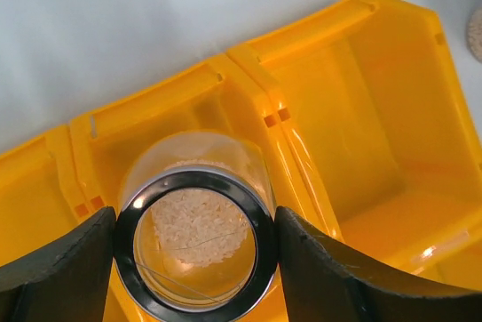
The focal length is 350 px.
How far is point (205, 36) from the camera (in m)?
0.275
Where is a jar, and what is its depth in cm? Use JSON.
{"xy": [194, 245], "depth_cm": 14.0}
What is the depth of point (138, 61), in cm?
27.0
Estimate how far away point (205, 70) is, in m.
0.235
